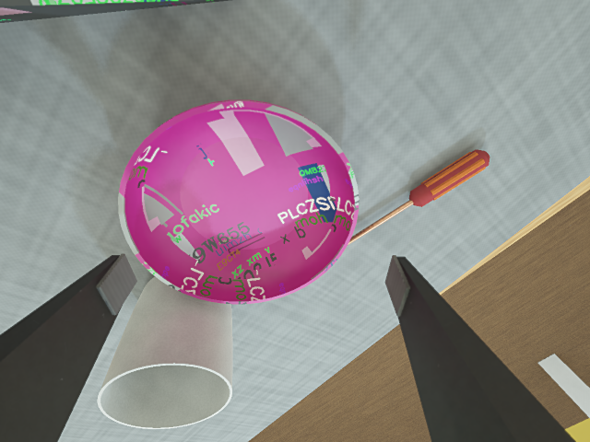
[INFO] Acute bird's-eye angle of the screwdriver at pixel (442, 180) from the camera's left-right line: 34 deg
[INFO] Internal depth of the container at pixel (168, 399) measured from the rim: 2.1 inches
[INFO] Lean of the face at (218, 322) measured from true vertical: 1 deg
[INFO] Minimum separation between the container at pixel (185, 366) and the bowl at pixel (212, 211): 0.2 inches
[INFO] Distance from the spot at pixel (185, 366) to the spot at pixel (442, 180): 7.3 inches
